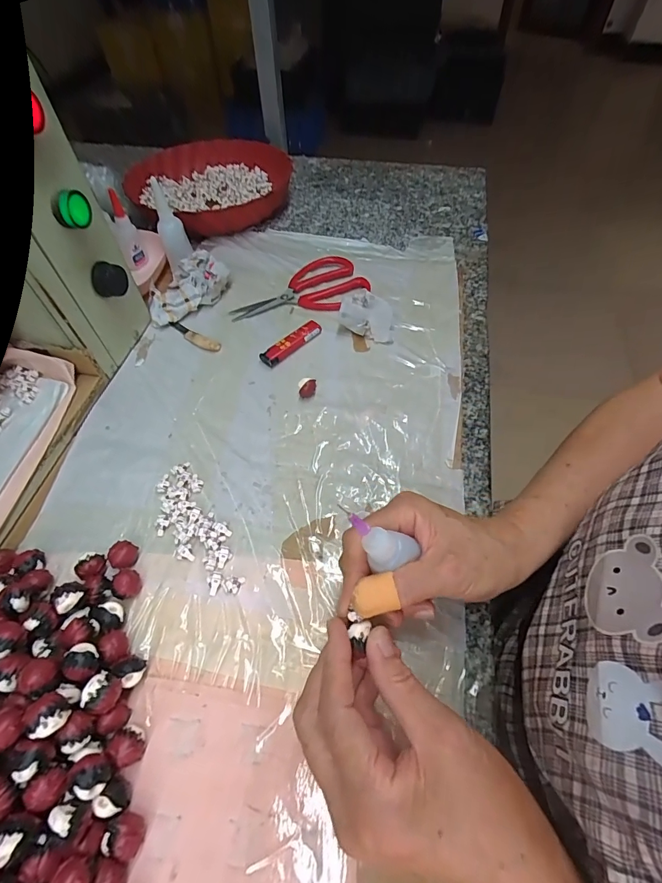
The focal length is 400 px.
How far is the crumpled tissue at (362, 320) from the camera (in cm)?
42.8
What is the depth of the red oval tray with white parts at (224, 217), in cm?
61.5
